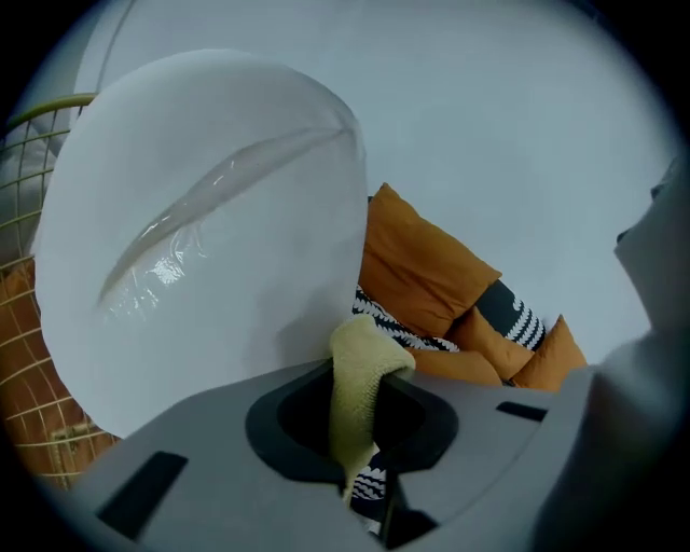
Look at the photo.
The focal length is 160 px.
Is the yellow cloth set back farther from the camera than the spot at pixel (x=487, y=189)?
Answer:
No.
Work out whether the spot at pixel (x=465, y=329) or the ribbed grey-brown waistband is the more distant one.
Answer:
This photo doesn't show any ribbed grey-brown waistband.
